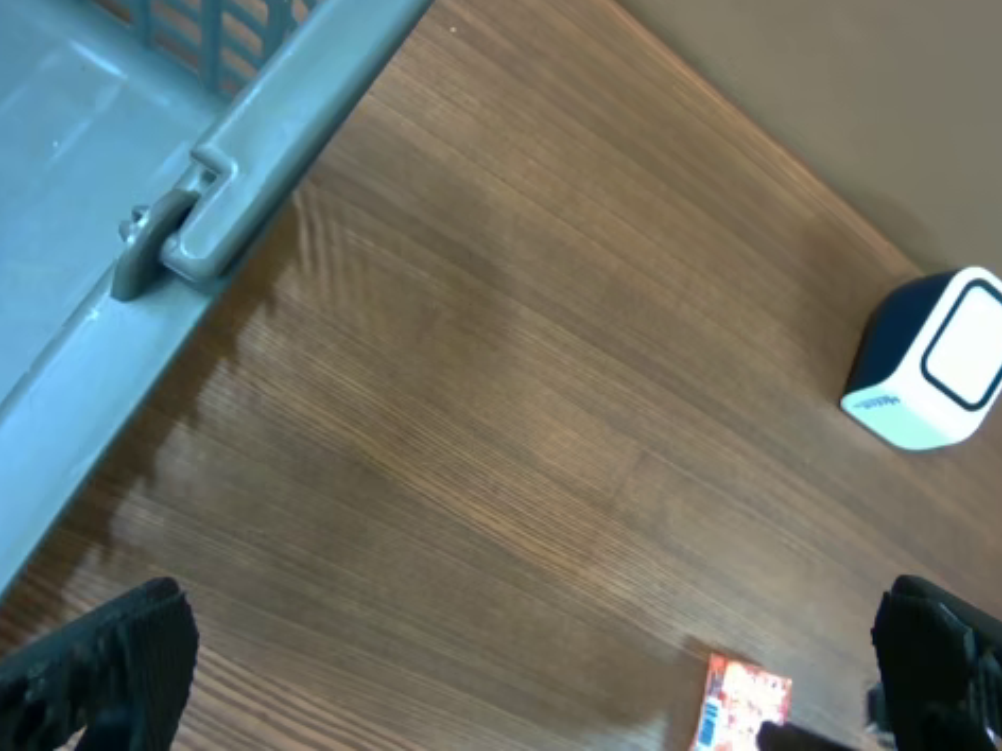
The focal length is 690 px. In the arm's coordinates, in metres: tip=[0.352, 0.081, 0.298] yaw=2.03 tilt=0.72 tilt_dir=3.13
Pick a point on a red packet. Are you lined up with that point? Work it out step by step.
Red packet: at (746, 696)
Going straight down, the gripper lands at: (324, 520)
Offset right in the picture ≈ 0.282 m
Offset up in the picture ≈ -0.117 m
Picture right, in the arm's axes = (cos(yaw), sin(yaw)) = (cos(2.03), sin(2.03)) = (-0.443, 0.896)
Picture up, in the arm's axes = (-sin(yaw), cos(yaw)) = (-0.896, -0.443)
Move = offset right × picture right + offset up × picture up = 0.282 × (-0.443, 0.896) + (-0.117) × (-0.896, -0.443) = (-0.020, 0.305) m
New position = tip + move = (0.352, 0.081) + (-0.020, 0.305) = (0.332, 0.386) m
Length of the move = √((-0.020)² + 0.305²) = 0.306 m
Lined up (within 0.02 m)? 0.306 ≥ 0.02, so no
